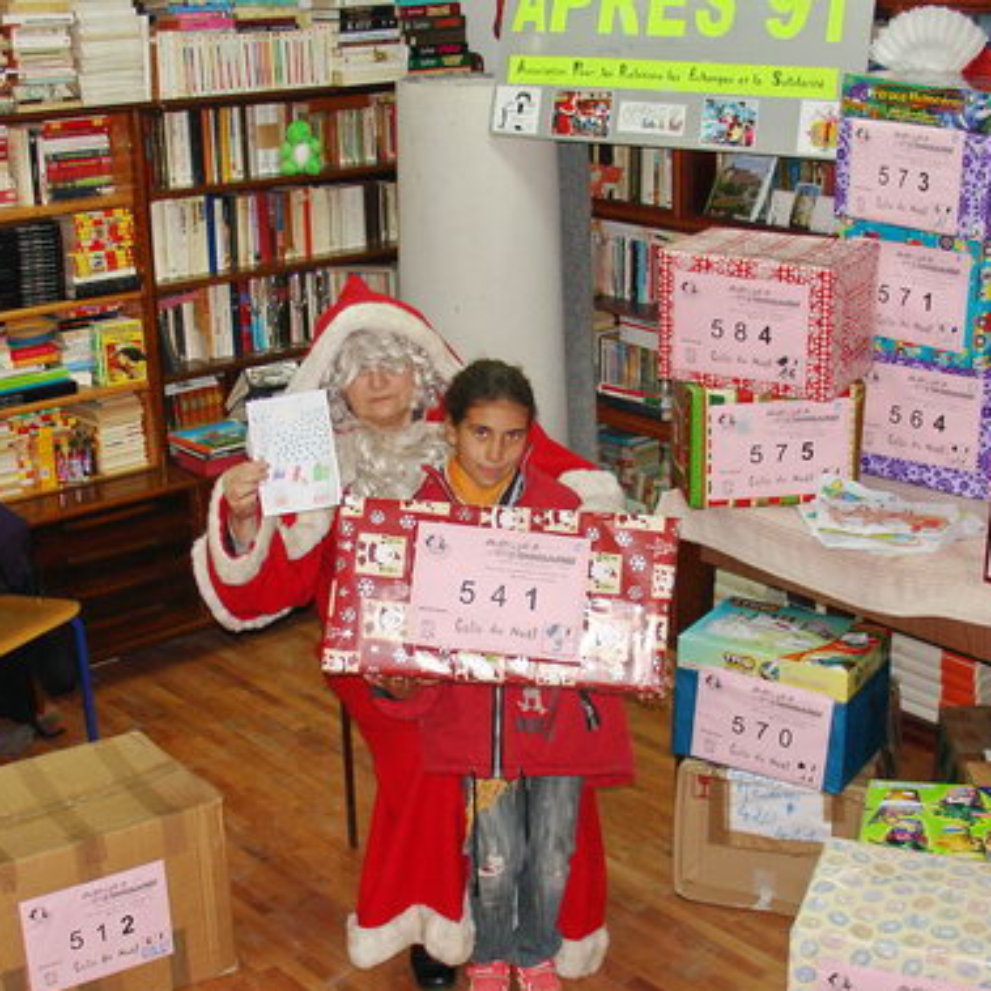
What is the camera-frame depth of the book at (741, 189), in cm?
453.5
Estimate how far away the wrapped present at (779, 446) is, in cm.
340.0
